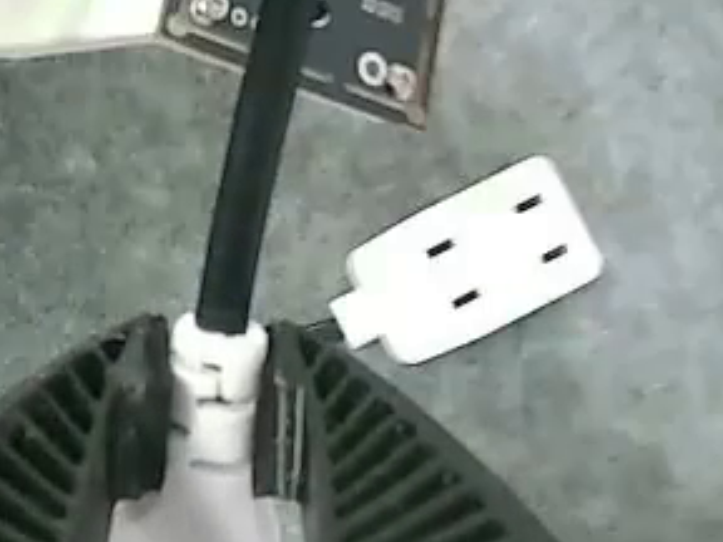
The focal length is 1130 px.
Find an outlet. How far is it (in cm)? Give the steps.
Location: (475, 262)
Opposite edges: (343, 330), (579, 208)
Size in pixels = √((579 - 343)² + (330 - 208)²) = 266 px
Real size ≈ 5.9 cm
Depth = focal length · real size / size in pixels = 1130 · 5.9 / 266 = 25.1 cm
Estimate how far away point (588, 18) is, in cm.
28.7
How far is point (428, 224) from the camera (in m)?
0.25
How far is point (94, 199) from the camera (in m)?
0.25
